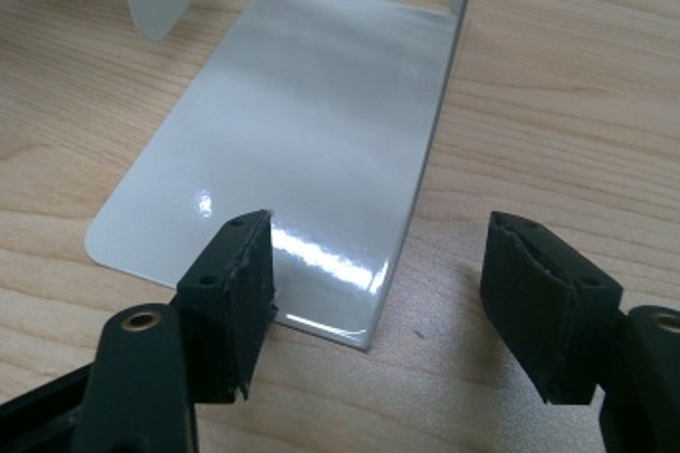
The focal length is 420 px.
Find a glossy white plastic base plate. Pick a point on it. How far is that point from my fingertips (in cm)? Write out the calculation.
Where the fingertips would meet: pixel (378, 254), depth ≈ 11.2 cm
Glossy white plastic base plate: pixel (292, 135), depth ≈ 13.4 cm
Ahead = object depth − fingertip depth = 13.4 − 11.2 = 2.2 cm
Right of the fingertips ≈ -2.6 cm
Down from the fingertips ≈ -3.7 cm
Total distance = √(ahead² + right² + down²) = √(2.2² + (-2.6)² + (-3.7)²) = 5.0 cm
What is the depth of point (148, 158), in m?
0.131
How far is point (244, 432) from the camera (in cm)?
9.3
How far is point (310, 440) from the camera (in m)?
0.092
